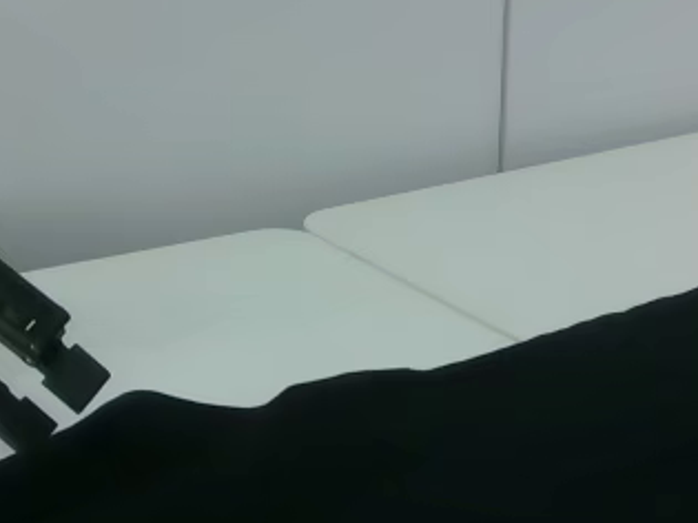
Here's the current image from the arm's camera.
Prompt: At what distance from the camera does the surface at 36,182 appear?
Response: about 80.0 centimetres

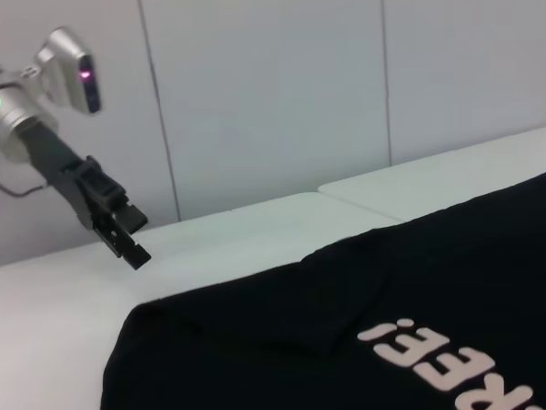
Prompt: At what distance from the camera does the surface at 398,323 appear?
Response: about 46.3 centimetres

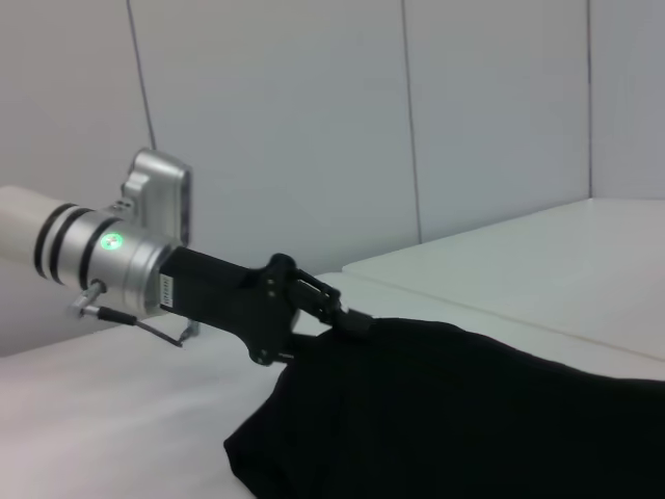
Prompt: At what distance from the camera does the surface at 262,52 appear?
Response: about 84.9 centimetres

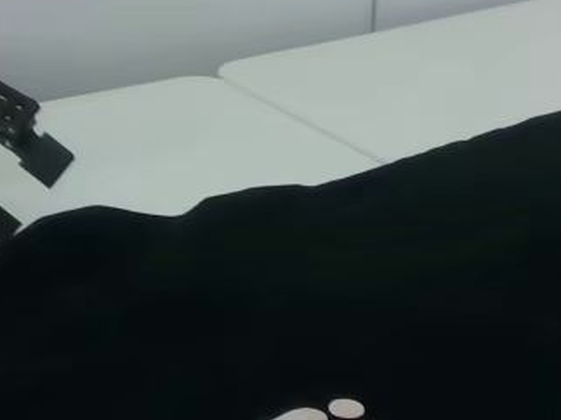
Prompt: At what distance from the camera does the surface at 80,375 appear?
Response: about 43.0 centimetres

